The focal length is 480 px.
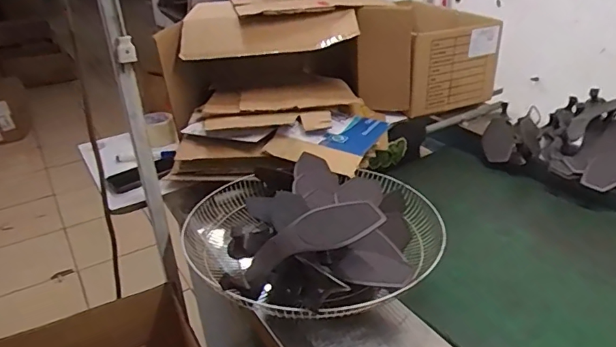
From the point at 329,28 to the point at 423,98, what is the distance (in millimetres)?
324

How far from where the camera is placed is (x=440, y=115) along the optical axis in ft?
4.443

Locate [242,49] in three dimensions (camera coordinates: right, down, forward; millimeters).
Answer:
(-161, -306, 1184)

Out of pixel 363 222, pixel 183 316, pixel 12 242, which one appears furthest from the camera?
pixel 12 242

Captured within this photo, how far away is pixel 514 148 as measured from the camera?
116.2cm

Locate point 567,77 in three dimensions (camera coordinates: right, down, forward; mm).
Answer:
(1082, -399, 2006)

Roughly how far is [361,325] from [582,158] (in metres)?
0.665

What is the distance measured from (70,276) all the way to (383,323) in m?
1.833

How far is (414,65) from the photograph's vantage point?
1262mm

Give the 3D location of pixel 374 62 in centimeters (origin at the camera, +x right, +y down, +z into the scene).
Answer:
(17.6, -29.6, 127.9)

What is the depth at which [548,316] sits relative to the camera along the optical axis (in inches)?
29.23

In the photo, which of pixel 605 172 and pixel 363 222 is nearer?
pixel 363 222

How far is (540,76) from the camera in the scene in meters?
2.078

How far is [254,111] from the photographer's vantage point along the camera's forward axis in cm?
110.6

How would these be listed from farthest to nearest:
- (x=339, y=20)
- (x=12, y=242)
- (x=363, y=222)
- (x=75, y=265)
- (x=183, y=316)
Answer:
(x=12, y=242), (x=75, y=265), (x=339, y=20), (x=183, y=316), (x=363, y=222)

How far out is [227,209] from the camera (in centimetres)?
101.0

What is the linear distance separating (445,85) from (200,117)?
0.667 metres

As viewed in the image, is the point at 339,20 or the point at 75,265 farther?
the point at 75,265

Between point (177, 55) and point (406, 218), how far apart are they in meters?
0.702

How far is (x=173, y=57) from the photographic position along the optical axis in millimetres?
1193

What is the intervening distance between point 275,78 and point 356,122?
0.356 meters

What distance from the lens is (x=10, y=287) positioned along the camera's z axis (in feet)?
6.873
